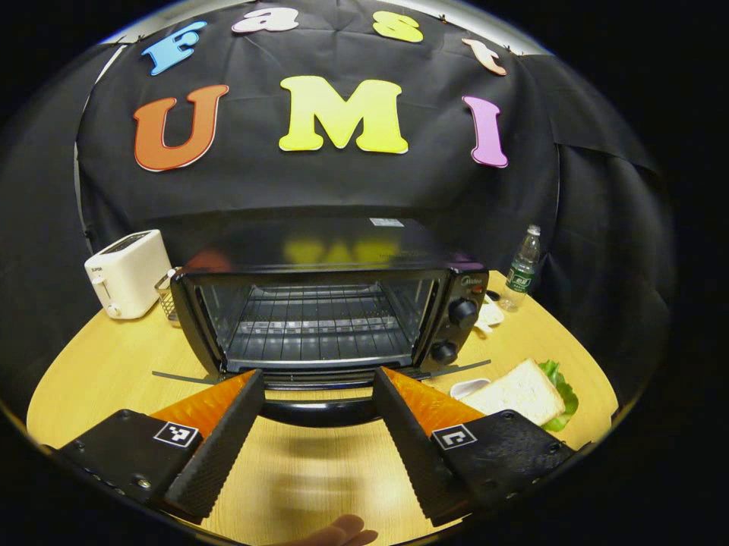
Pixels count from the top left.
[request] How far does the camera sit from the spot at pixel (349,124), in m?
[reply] 0.517m.
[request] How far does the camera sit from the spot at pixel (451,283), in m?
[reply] 0.232m.
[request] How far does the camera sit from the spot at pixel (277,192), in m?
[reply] 0.543m.
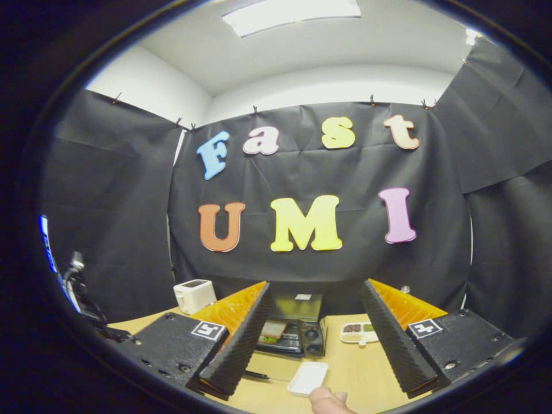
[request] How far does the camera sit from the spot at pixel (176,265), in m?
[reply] 0.978m.
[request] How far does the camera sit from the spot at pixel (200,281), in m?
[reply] 0.869m.
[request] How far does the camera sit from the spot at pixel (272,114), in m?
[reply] 1.098m.
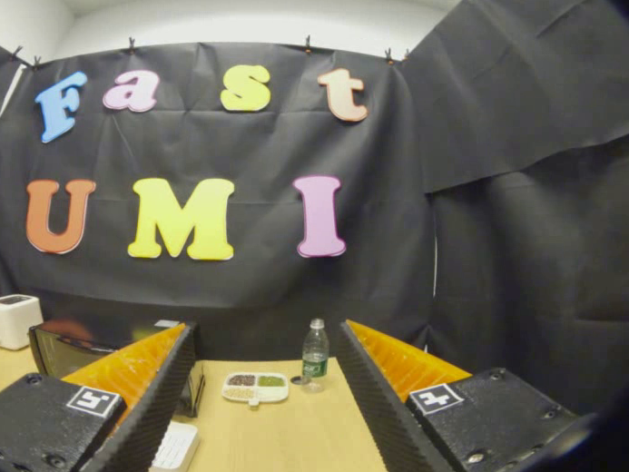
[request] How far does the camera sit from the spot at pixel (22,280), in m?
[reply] 0.613m.
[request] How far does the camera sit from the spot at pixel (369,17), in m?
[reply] 1.204m.
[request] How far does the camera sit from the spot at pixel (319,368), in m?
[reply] 0.626m.
